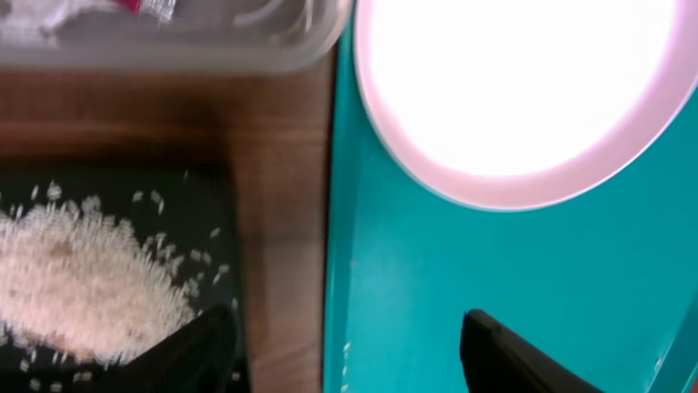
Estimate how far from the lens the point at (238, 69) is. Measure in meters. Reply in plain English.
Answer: Looking through the camera, the point at (238, 69) is about 0.187 meters away.
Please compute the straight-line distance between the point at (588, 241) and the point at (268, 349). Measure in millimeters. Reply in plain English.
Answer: The vector from the point at (588, 241) to the point at (268, 349) has a length of 240 millimeters.
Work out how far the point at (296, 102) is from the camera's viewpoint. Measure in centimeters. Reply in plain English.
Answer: The point at (296, 102) lies at roughly 19.7 centimeters from the camera.
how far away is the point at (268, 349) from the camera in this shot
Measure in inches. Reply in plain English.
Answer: The depth of the point at (268, 349) is 10.2 inches.
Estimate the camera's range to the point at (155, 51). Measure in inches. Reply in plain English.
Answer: The point at (155, 51) appears at a camera distance of 6.9 inches.
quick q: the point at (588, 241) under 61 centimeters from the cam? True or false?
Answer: True
